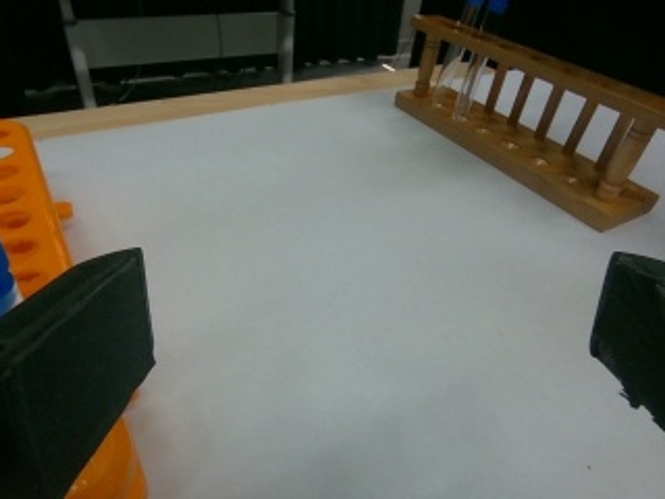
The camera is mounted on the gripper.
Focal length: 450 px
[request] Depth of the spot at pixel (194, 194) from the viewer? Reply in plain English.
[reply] 12.0 inches.
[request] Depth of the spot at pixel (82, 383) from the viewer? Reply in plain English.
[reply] 2.6 inches.
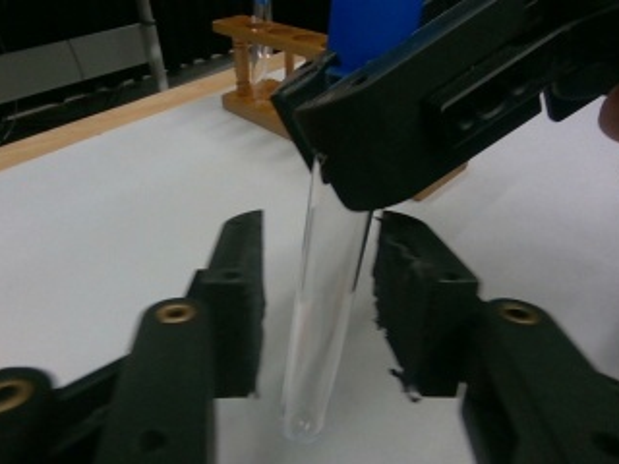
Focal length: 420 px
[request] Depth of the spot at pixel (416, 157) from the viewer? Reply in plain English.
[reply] 3.0 inches.
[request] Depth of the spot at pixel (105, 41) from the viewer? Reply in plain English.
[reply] 60.9 inches.
